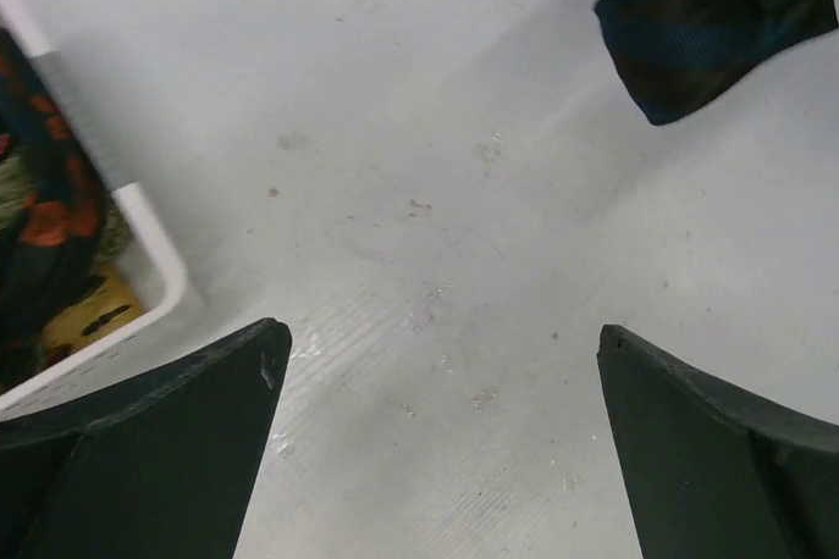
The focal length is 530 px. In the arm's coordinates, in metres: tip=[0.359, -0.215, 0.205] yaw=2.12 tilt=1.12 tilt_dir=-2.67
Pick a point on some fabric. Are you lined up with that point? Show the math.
Fabric: pixel (693, 26)
Where the gripper would land if lowered vertically: (399, 367)
Gap right in the picture ≈ 0.099 m
Gap up in the picture ≈ 0.125 m
Picture right, in the arm's axes = (cos(yaw), sin(yaw)) = (cos(2.12), sin(2.12)) = (-0.522, 0.853)
Picture up, in the arm's axes = (-sin(yaw), cos(yaw)) = (-0.853, -0.522)
Move = gap right × picture right + gap up × picture up = 0.099 × (-0.522, 0.853) + 0.125 × (-0.853, -0.522) = (-0.158, 0.019) m
New position = tip + move = (0.359, -0.215) + (-0.158, 0.019) = (0.201, -0.196) m
Length of the move = √((-0.158)² + 0.019²) = 0.159 m
Lined up (within 0.02 m)? 0.159 ≥ 0.02, so no
